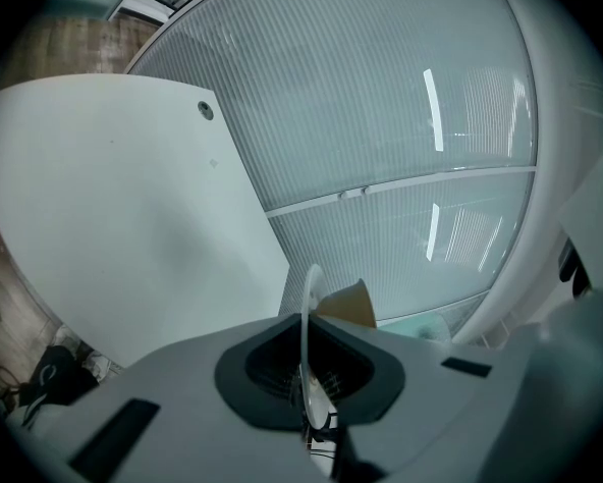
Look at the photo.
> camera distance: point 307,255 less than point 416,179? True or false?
False.
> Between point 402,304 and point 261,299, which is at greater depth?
Point 402,304.
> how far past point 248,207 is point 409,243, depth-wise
Roughly 210mm.
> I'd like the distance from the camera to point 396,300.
Roughly 990mm.
